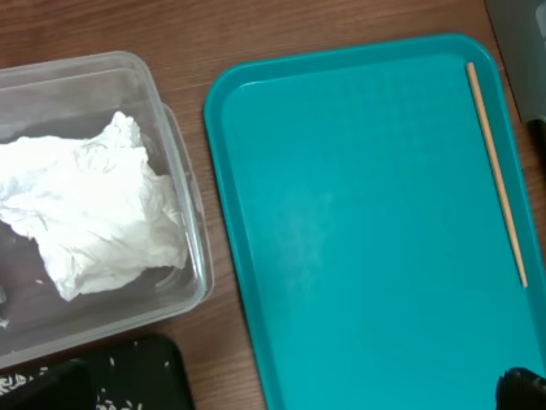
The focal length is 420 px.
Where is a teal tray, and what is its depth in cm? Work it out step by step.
Location: (393, 313)
Opposite edges: (240, 286), (532, 222)
Size in the image = sqrt((532 - 240)**2 + (286 - 222)**2) = 299 px
Physical size ~ 30.5 cm
Depth = focal length * physical size / size in the image = 420 * 30.5 / 299 = 42.8 cm
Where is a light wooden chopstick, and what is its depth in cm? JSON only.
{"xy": [471, 66], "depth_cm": 44.2}
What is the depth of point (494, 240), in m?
0.438
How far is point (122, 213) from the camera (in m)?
0.345
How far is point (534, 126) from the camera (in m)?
0.457
